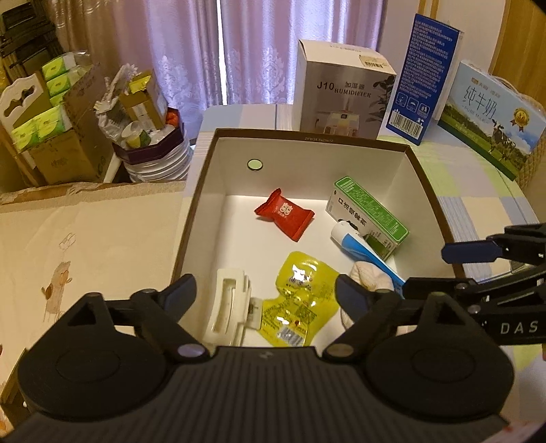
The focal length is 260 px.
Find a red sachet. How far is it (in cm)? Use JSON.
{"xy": [292, 219], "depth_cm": 32.5}
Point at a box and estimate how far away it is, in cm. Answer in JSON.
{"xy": [349, 203], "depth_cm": 30.4}
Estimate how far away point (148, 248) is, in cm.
62.8
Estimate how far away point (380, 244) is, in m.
0.286
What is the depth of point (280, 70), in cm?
123.4
